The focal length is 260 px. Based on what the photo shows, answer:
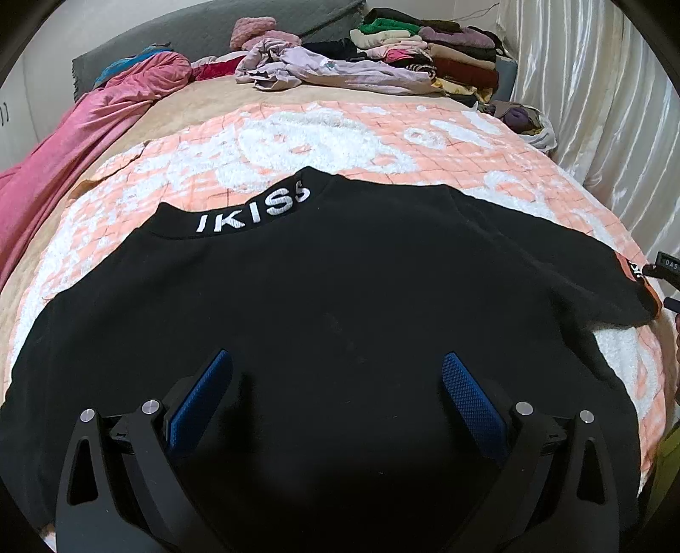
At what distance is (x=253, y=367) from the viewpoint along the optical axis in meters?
0.116

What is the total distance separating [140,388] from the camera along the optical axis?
99 millimetres

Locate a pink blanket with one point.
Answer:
[85,123]

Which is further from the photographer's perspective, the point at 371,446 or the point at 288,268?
the point at 288,268

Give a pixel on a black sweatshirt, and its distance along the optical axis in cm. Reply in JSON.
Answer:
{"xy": [340, 306], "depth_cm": 14.0}

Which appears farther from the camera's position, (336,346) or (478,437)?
(336,346)

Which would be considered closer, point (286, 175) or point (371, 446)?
point (371, 446)

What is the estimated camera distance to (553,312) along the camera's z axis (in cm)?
13.9

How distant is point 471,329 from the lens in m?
0.136

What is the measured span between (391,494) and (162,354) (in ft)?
0.433

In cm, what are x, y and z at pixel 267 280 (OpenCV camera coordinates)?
(-4.1, 0.0, 14.8)

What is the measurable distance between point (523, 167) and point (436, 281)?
0.361 meters

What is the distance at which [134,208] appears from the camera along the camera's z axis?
0.724 ft

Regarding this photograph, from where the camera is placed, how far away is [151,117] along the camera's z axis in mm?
540

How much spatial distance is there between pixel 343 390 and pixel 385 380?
0.021m

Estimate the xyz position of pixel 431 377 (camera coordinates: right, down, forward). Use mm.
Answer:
(46, 48, 118)

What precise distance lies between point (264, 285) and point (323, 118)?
1.103 ft

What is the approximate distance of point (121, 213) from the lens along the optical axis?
0.709ft

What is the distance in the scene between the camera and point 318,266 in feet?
0.513
